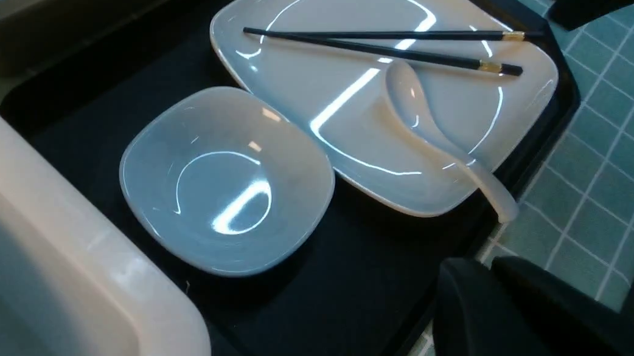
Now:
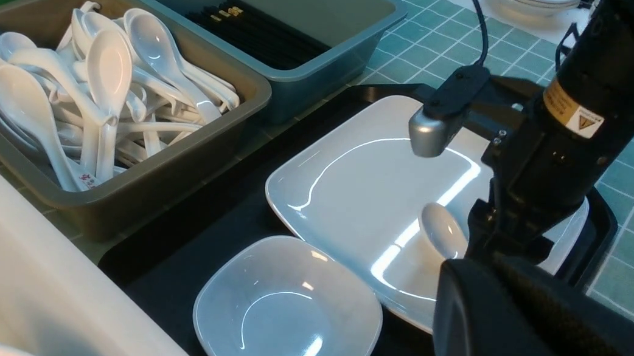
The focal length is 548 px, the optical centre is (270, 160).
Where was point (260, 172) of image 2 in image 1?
[202, 11]
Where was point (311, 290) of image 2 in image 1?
[258, 151]
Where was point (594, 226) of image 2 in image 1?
[557, 102]
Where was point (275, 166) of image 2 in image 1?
[221, 3]
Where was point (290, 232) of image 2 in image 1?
[237, 84]
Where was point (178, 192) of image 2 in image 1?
[102, 25]
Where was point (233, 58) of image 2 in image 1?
out of view
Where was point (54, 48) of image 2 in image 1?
out of view
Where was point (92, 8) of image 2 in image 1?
out of view
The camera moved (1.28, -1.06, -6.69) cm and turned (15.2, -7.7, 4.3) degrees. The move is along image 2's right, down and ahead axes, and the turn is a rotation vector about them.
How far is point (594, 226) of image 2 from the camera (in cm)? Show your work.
Match in image 1: (557, 102)
Lens distortion: small
With the camera's turn undone = (557, 102) rotated by (-15.2, 7.7, -4.3) degrees = (659, 223)
Parallax in x = 659 - 594 = 65 px
Pixels from centre = 659 - 270 = 389 px
Depth = (focal length * move right - pixels from centre * move ahead) / parallax = (548 * 1.28 - 389 * (-6.69)) / 65 = (701.44 - (-2602.41)) / 65 = 3303.85 / 65 = 50.8 cm
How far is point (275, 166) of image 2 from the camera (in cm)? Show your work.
Match in image 1: (221, 3)
Lens distortion: small
With the camera's turn undone = (221, 3) rotated by (-15.2, 7.7, -4.3) degrees = (290, 154)
Parallax in x = 290 - 275 = 15 px
Pixels from centre = 290 - 270 = 20 px
Depth = (focal length * move right - pixels from centre * move ahead) / parallax = (548 * 1.28 - 20 * (-6.69)) / 15 = (701.44 - (-133.8)) / 15 = 835.24 / 15 = 55.7 cm
